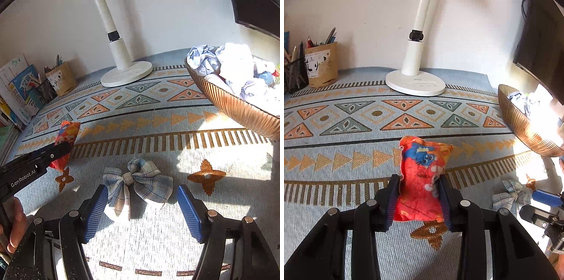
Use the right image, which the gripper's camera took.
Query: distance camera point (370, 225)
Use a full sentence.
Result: The z-distance from the camera to point (370, 225) is 58 mm.
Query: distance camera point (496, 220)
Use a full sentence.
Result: The z-distance from the camera to point (496, 220) is 63 mm.
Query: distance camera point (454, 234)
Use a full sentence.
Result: The z-distance from the camera to point (454, 234) is 109 mm.
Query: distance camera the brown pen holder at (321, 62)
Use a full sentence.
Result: The z-distance from the camera to the brown pen holder at (321, 62) is 208 mm.
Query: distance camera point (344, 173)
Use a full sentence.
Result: The z-distance from the camera to point (344, 173) is 131 mm.
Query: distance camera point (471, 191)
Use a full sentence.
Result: The z-distance from the camera to point (471, 191) is 150 mm.
